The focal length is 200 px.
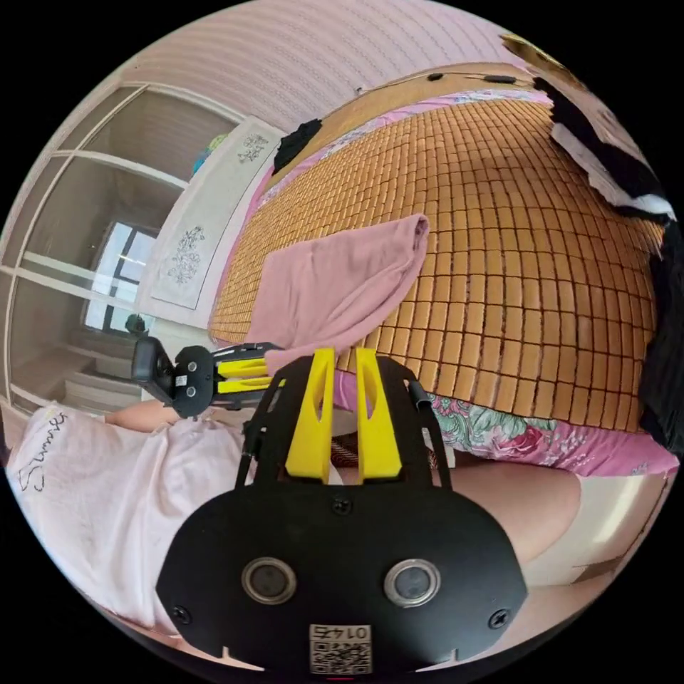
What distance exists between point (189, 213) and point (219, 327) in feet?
3.25

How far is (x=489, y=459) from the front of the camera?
208 millimetres

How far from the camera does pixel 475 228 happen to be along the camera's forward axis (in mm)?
237

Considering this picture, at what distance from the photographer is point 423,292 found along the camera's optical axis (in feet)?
0.93

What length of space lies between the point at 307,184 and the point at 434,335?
87.1cm

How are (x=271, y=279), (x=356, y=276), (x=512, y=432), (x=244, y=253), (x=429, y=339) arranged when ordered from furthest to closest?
(x=244, y=253) > (x=271, y=279) > (x=356, y=276) > (x=429, y=339) > (x=512, y=432)

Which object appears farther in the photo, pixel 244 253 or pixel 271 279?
pixel 244 253

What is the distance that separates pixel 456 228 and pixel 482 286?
114 millimetres

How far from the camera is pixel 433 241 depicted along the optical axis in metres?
0.28

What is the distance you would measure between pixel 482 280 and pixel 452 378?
0.460 feet

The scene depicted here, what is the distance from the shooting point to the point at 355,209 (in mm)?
438

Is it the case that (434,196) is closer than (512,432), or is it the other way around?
(512,432)

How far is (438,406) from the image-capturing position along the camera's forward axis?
0.799 ft

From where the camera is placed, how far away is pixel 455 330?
0.24 metres

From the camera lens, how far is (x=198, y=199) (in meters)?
1.03

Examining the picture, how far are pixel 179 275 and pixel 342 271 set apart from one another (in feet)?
4.62

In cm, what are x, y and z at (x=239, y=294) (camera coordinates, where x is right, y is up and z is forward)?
(-49.5, 25.6, 86.3)

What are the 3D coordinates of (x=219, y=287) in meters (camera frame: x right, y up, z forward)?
(-0.900, 0.442, 1.259)

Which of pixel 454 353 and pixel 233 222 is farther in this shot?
pixel 233 222

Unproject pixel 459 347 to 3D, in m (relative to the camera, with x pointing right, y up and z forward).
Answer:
(0.152, 0.001, 0.234)

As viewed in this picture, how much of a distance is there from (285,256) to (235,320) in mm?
455

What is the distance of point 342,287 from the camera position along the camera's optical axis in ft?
1.28

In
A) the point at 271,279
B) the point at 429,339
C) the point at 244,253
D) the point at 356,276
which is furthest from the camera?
the point at 244,253
